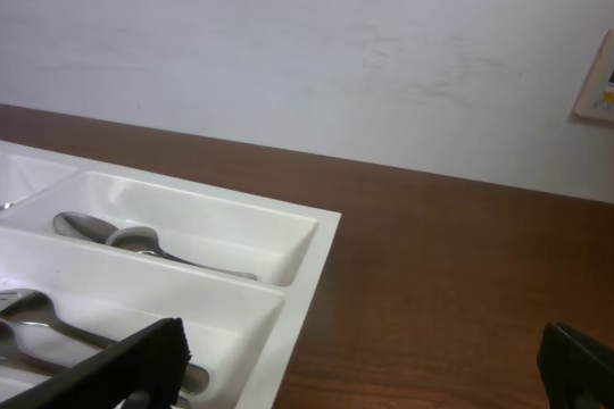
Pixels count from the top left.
- How far back from the lens is the metal spoon at 137,239, in cm? Leave out the unit.
= 34.2
- After a 6 cm push forward along its pointing axis, is the end effector still shy of the silver utensil at 25,305? Return a boolean.
= true
- From the jaws, how far left or right is the silver utensil at 25,305, in cm? Leave out the unit. Use signs: + is left.
= 24.6
- Where does the metal spoon at 137,239 sit laterally compared with the fingertips, in cm? Leave out the unit. Positive means left.
= 20.9
